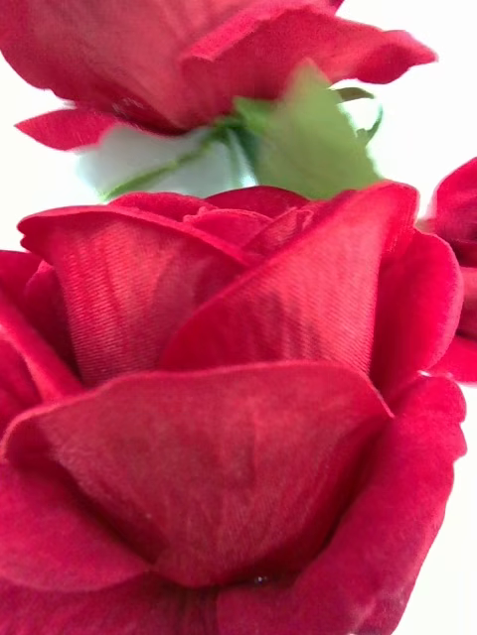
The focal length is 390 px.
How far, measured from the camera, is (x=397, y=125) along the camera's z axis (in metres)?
0.154

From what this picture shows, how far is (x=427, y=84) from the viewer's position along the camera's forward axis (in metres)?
0.160

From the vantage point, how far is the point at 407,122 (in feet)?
0.512

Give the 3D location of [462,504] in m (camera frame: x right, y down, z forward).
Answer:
(0.101, 0.084, 0.172)

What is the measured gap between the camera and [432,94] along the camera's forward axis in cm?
16.1

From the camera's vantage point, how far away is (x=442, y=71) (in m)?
0.163

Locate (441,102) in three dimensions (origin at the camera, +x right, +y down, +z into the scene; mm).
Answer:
(87, -91, 163)

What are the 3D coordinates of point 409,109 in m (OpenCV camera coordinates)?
(0.070, -0.085, 0.156)

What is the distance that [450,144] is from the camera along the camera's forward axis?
0.543 feet

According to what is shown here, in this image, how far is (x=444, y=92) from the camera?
0.164 m

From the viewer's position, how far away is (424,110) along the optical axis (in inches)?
6.27

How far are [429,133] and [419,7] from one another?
50mm

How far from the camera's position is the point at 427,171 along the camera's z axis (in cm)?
16.0
